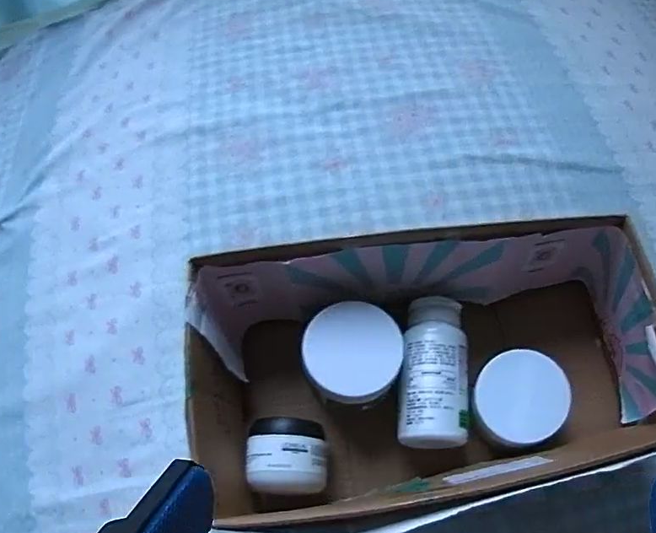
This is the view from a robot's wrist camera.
<question>Compare the depth of pixel x=310, y=95 and pixel x=473, y=377; which is closer to the camera?</question>
<answer>Pixel x=473, y=377.</answer>
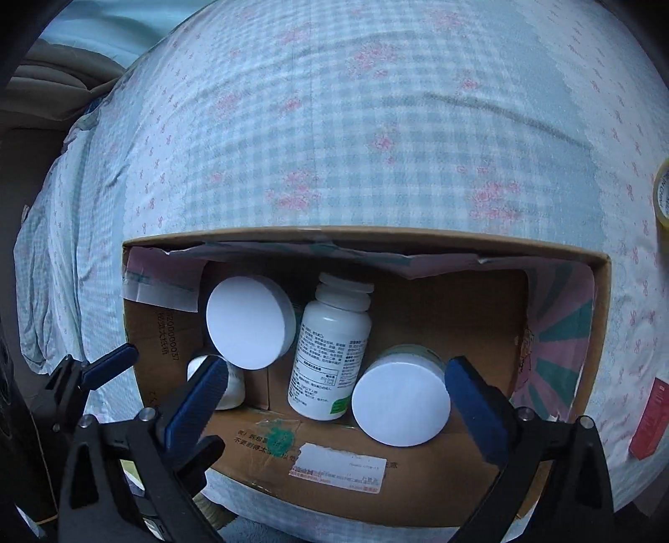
<question>Compare the depth of pixel x=555, y=302 and pixel x=256, y=437; which is closer to the camera?</question>
<answer>Pixel x=555, y=302.</answer>
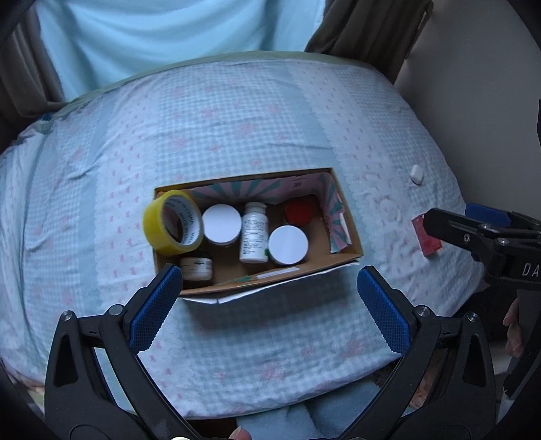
<question>Compare the depth of pixel x=351, y=160 and pixel x=228, y=64; which is closer to the camera?</question>
<answer>Pixel x=351, y=160.</answer>
